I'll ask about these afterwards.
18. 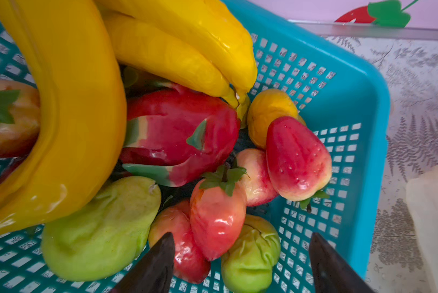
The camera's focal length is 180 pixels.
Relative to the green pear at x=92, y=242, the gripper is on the right.
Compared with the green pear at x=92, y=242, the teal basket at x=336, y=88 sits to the right in the photo.
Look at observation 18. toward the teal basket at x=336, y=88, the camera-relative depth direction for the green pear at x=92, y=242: farther
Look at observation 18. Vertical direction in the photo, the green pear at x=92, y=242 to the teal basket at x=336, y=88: up.
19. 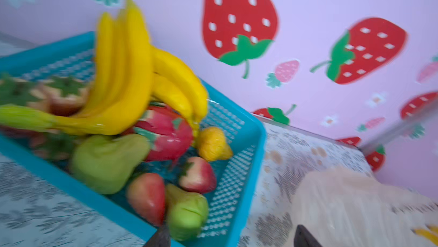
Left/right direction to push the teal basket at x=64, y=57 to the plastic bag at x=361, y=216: right.
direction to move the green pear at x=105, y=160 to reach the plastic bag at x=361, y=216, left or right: right
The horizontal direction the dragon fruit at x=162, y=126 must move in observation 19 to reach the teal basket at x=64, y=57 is left.
